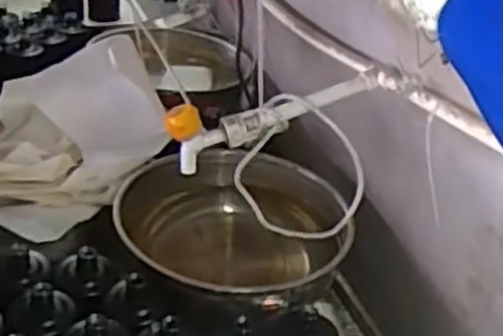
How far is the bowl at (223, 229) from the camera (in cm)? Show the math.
Opposite edges: (112, 215), (354, 240)
True size ~ 34.3 cm
Apparent size = sqrt((354 - 112)**2 + (240 - 215)**2) = 243 px
Focal length ~ 750 px
Depth = focal length * true size / apparent size = 750 * 34.3 / 243 = 105.9 cm
